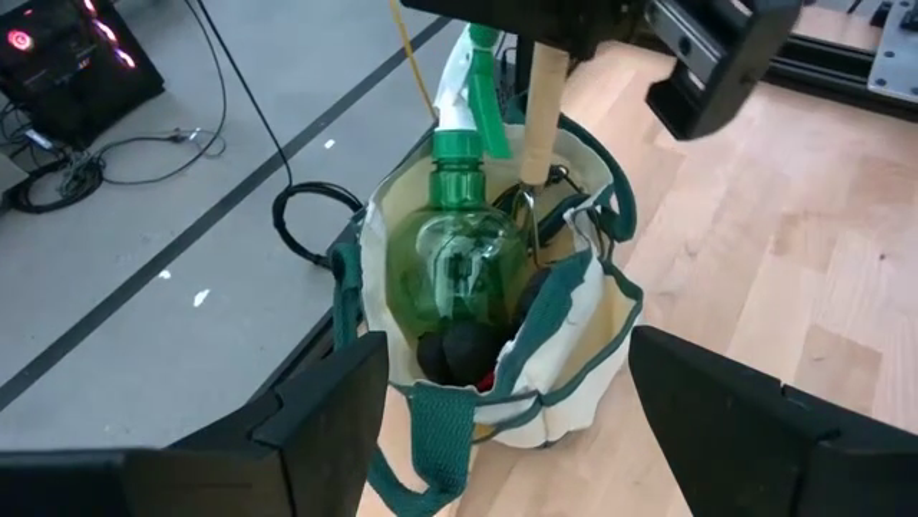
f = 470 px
The bag located at 562,358 is positioned to the gripper's right.
The green spray bottle located at 456,270 lies to the gripper's left.
The approach depth from the fingertips to the bag located at 562,358 is about 9.3 cm.
Depth-wise, along the approach, the green spray bottle located at 456,270 lies in front of the fingers by 10.1 cm.
